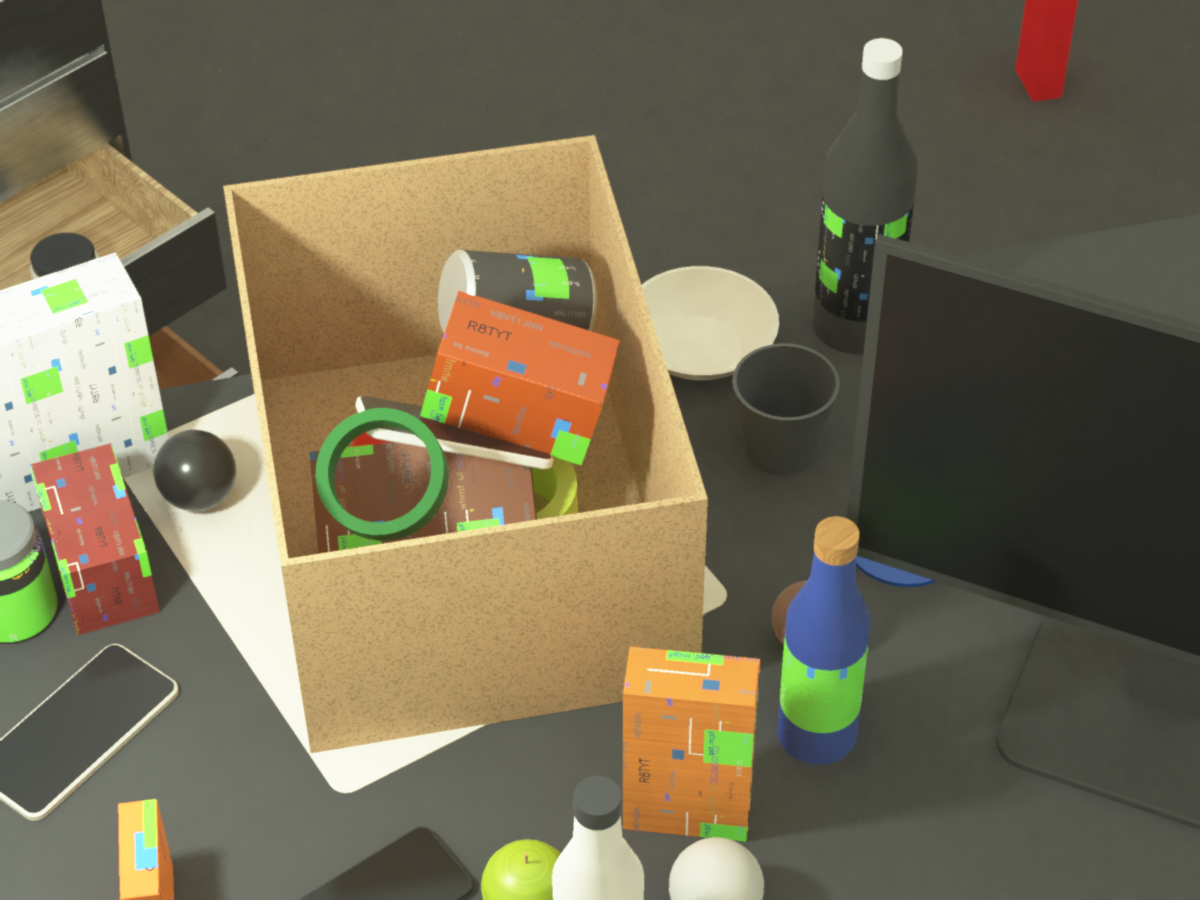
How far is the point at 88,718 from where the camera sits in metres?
1.861

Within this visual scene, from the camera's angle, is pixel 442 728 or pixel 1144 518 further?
pixel 442 728

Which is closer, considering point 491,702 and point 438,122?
point 491,702

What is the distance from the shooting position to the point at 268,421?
2.074m

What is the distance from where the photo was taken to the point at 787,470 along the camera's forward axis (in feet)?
6.654

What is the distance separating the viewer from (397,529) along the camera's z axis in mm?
1771

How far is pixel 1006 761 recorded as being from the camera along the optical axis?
183.9cm

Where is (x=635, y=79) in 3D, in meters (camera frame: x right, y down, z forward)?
(0.054, -0.560, 3.718)

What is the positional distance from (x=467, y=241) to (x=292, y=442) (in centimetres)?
22.3

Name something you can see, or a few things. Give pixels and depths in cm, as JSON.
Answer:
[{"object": "bowl", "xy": [708, 320], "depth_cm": 215.3}, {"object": "box", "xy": [520, 377], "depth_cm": 181.2}]

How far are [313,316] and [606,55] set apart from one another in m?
1.781

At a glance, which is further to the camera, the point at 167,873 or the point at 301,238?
the point at 301,238

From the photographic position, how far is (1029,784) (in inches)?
71.86

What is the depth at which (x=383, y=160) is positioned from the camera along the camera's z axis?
11.797 feet

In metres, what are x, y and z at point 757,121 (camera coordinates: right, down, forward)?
(0.234, -0.488, 3.651)

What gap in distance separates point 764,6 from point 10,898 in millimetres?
2406

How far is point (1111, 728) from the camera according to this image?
1.847 metres

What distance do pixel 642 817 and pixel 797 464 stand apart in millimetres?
373
